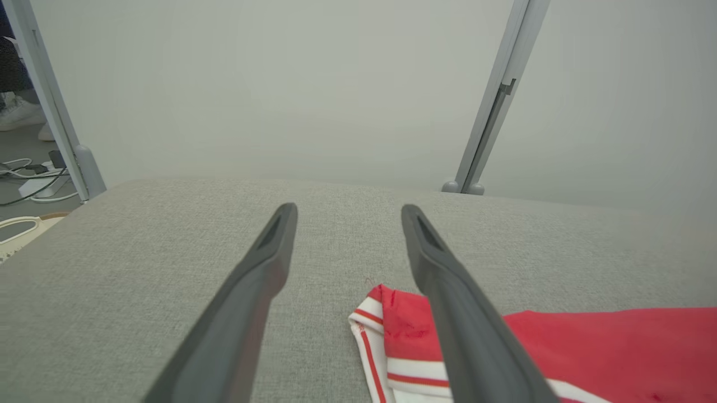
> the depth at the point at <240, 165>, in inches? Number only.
28.3
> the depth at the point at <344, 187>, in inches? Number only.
15.9
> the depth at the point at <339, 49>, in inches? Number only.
22.5
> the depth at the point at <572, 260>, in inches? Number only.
11.6
